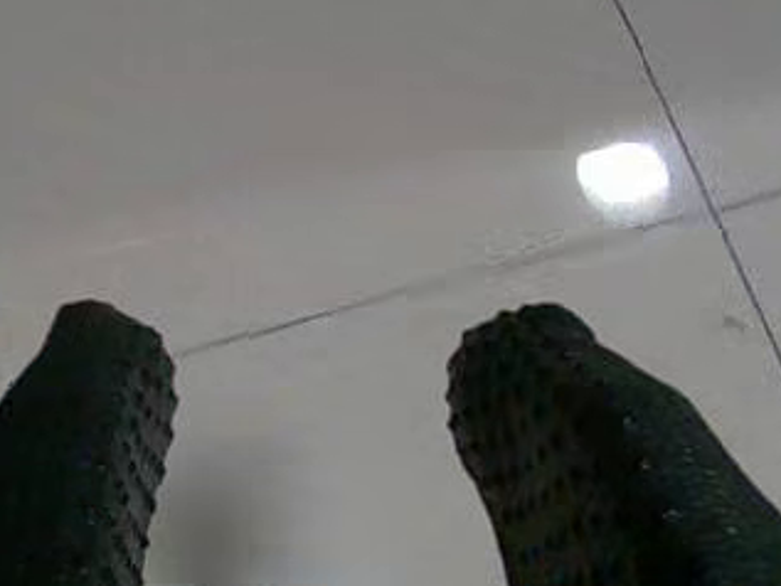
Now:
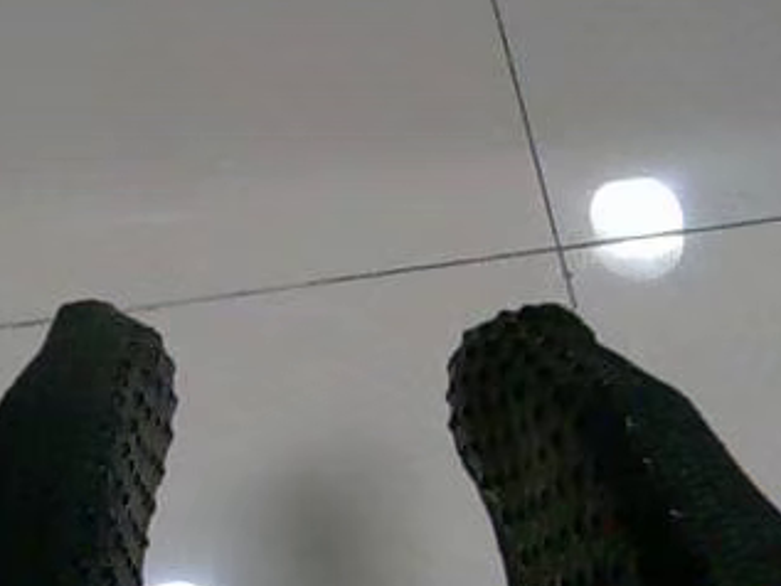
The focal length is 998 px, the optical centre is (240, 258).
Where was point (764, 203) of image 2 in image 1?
out of view
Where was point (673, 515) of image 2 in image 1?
on the gripper
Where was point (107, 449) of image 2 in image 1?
on the gripper
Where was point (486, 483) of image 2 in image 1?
on the gripper
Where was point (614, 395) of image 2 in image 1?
on the gripper
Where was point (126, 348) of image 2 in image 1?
on the gripper
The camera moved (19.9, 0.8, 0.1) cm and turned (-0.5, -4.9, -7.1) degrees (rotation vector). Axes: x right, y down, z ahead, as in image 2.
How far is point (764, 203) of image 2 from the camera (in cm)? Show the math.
Match in image 1: out of view, so can't triangulate
Depth ≈ 75.1 cm
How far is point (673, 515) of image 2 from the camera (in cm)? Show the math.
Match in image 1: it moves with the camera, so can't triangulate
Depth ≈ 6.6 cm
